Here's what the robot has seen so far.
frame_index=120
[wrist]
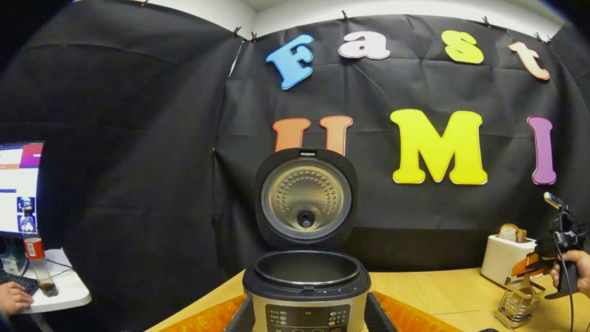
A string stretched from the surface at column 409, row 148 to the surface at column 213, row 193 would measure 756 mm.
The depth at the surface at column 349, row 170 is 441 mm.
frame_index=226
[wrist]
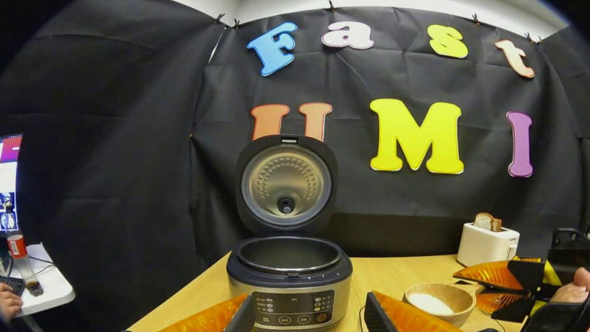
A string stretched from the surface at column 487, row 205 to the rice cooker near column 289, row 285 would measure 718 mm.
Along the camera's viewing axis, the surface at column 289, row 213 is 479 mm out.
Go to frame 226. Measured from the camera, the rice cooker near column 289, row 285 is 271 mm away.
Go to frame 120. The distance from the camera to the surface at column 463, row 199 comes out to 563 mm.
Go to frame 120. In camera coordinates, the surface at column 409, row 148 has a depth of 669 mm.
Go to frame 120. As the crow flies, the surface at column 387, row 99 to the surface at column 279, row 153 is 524 mm.
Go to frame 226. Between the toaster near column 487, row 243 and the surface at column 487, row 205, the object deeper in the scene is the surface at column 487, row 205.
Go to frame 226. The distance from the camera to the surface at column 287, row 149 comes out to 444 mm.
